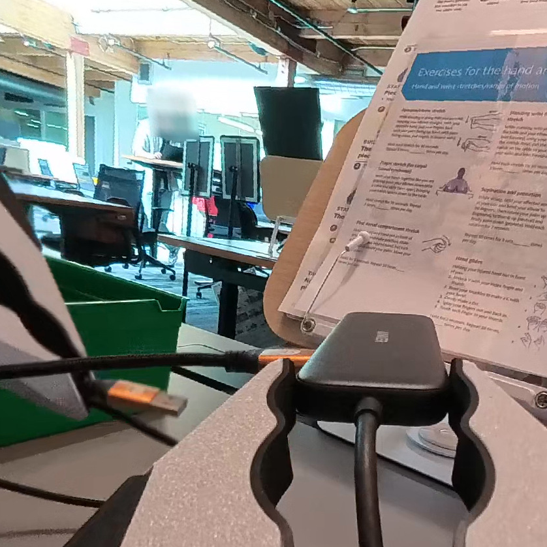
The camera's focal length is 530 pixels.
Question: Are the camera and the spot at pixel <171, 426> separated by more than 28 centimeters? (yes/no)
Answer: Yes

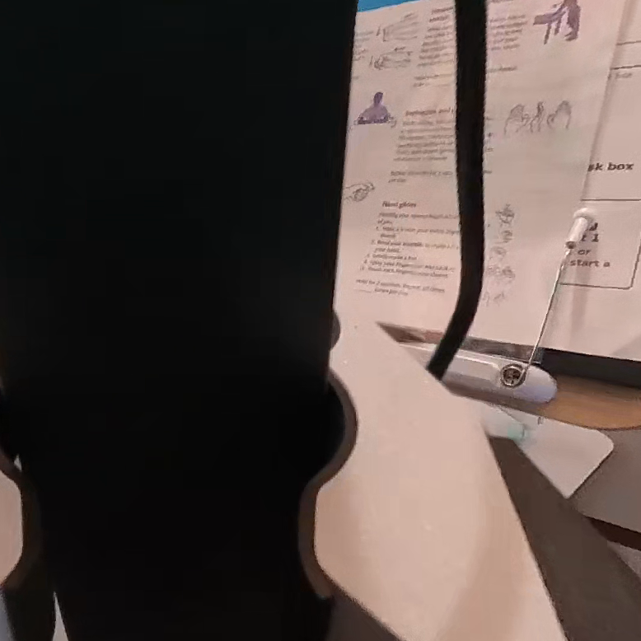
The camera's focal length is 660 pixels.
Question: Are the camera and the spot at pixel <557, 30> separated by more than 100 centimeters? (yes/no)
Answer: No

